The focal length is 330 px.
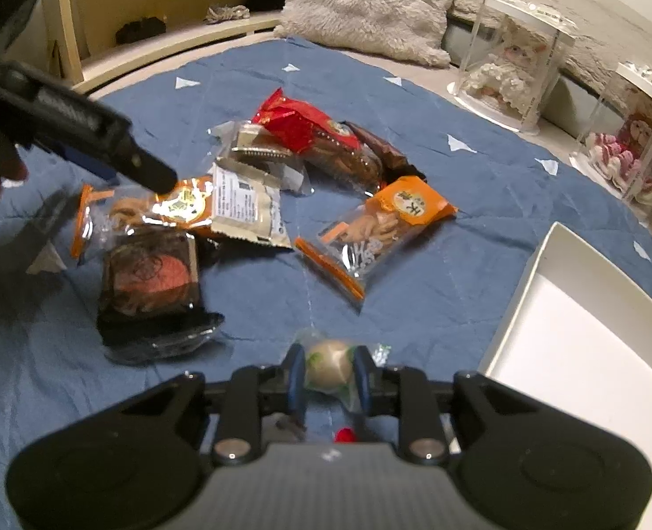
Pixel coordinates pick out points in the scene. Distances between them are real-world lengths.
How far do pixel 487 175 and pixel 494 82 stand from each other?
0.280m

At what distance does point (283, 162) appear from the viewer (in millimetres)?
268

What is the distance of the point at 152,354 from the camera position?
16.5 cm

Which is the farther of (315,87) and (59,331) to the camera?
(315,87)

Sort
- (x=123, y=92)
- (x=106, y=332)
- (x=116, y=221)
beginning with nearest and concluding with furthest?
(x=106, y=332), (x=116, y=221), (x=123, y=92)

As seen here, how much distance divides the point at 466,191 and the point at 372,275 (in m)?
0.147

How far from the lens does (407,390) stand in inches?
3.20

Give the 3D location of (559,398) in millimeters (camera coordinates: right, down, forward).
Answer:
(159, 89, 169)

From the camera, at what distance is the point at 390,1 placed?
464 millimetres

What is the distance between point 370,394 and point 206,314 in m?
0.114

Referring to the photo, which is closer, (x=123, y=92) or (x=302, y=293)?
(x=302, y=293)

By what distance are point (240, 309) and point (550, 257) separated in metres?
0.241

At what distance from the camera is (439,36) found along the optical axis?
21.36 inches

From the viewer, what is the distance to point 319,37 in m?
0.530

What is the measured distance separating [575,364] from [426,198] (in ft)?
0.582

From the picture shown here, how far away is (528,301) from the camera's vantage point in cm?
22.1

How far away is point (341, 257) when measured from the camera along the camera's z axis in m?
0.216

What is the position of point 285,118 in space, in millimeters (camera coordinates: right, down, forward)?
(-34, -120, 252)

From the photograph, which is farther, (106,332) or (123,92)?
(123,92)

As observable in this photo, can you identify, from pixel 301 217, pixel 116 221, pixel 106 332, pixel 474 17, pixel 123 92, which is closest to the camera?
pixel 106 332

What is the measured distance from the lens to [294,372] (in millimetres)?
103

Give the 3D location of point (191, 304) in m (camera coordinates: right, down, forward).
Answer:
(-0.073, 0.021, 0.167)
